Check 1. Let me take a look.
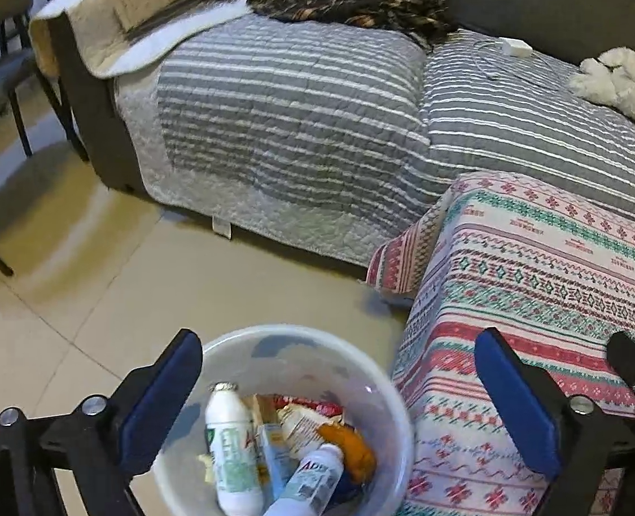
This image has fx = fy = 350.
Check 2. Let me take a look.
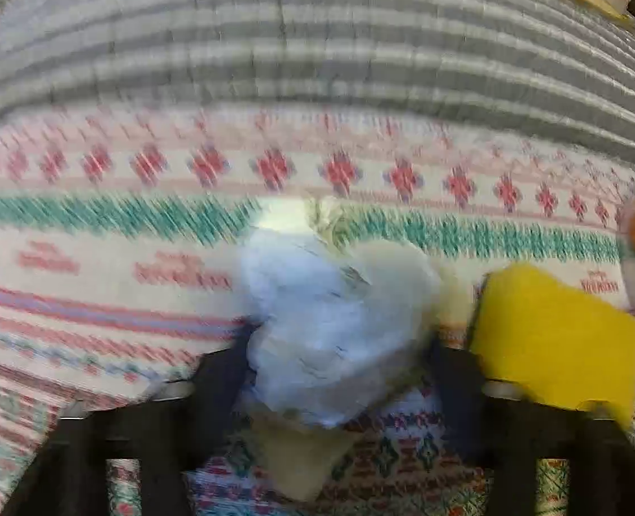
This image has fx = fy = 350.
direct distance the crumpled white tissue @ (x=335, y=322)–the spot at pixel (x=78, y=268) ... 0.108 m
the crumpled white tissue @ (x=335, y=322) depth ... 0.101 m
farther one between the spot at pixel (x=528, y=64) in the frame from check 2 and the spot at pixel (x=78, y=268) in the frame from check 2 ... the spot at pixel (x=528, y=64) in the frame from check 2
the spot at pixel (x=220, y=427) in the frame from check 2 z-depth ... 0.075 m
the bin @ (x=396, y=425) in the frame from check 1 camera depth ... 0.215 m
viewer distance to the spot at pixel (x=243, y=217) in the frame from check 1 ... 0.623 m
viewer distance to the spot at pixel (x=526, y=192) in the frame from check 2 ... 0.154 m
